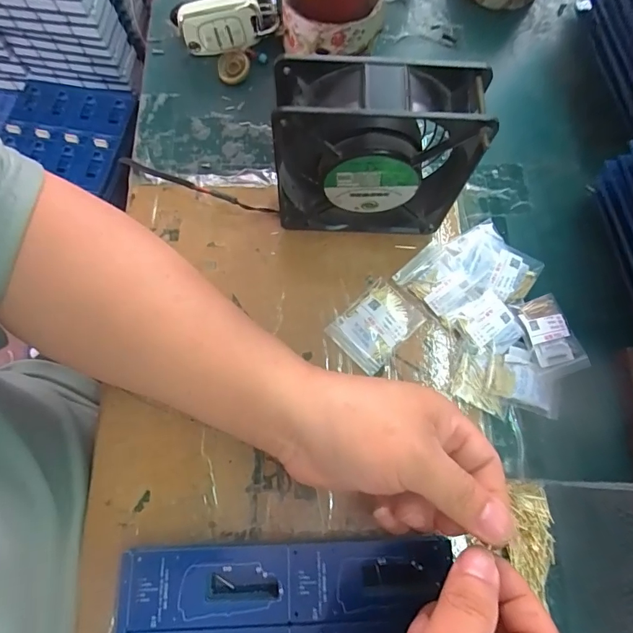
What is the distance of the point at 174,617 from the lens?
0.781 feet

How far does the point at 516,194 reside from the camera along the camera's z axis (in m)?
0.345

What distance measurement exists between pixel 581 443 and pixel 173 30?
470 millimetres

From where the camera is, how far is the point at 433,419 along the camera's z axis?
0.217 metres

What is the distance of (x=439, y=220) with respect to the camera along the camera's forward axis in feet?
1.016

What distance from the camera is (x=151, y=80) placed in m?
0.367

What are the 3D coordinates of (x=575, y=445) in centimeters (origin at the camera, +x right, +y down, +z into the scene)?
(18.0, 9.0, 29.3)

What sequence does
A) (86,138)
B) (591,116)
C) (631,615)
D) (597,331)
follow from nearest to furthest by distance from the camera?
(631,615)
(597,331)
(591,116)
(86,138)

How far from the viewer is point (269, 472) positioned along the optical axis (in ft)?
0.913

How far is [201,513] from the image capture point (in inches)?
10.71

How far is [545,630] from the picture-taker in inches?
7.23

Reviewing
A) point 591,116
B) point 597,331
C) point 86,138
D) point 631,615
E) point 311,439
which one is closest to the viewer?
point 311,439

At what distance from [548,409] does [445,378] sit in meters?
0.077

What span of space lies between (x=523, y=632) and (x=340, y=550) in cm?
10.0

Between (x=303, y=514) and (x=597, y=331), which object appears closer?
(x=303, y=514)

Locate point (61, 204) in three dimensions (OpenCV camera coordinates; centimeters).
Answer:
(-15.1, -6.7, 25.0)

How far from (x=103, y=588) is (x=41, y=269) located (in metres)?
0.195

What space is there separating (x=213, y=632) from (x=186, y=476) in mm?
87

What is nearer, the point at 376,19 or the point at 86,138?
the point at 376,19

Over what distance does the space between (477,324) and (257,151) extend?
0.725ft

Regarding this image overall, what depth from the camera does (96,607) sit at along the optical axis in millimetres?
255

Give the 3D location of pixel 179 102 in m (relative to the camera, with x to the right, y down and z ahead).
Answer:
(-0.117, -0.182, 0.359)

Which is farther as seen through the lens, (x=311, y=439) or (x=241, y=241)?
(x=241, y=241)
